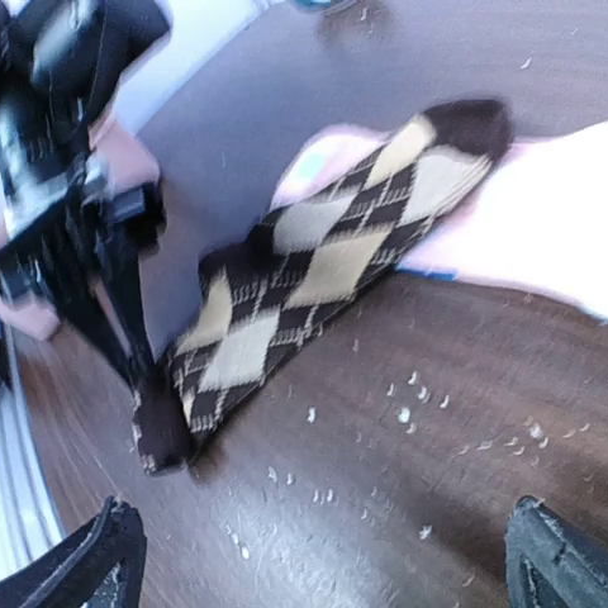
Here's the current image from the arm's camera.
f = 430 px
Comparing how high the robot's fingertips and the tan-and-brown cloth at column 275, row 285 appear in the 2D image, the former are lower.
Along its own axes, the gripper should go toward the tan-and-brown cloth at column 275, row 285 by 2.3 centimeters to the left and 0.7 centimeters up.
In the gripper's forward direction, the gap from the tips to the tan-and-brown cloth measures 14.0 centimeters.
